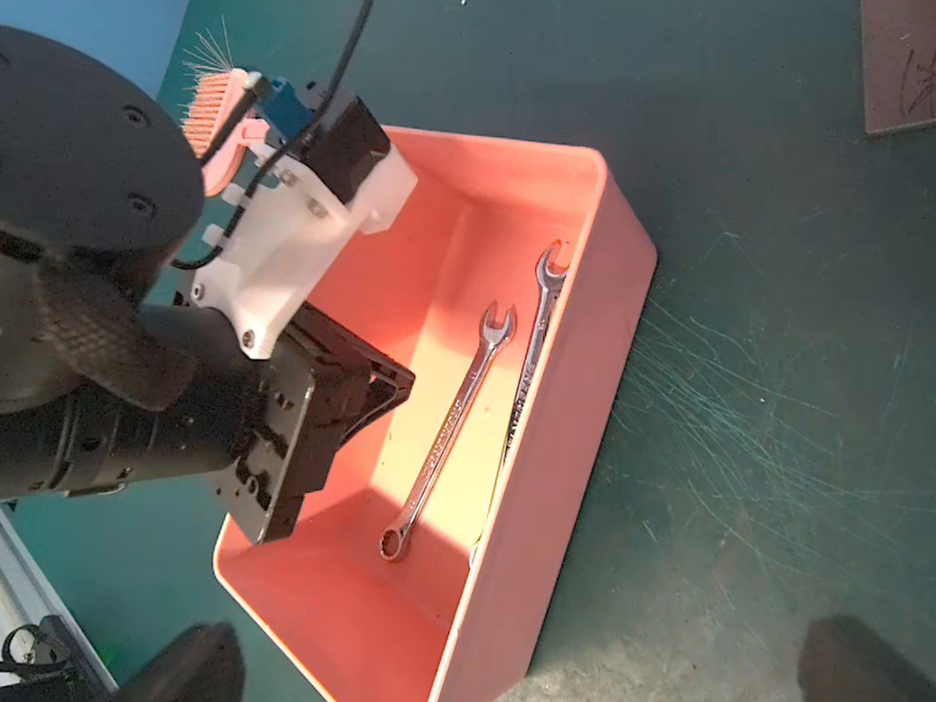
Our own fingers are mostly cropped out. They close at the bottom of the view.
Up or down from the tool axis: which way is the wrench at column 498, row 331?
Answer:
down
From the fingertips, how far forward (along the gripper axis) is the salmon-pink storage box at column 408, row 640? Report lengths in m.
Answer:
0.14 m
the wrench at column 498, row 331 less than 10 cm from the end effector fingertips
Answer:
no
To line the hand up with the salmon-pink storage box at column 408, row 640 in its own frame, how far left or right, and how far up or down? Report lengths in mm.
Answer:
48 mm left, then 174 mm down
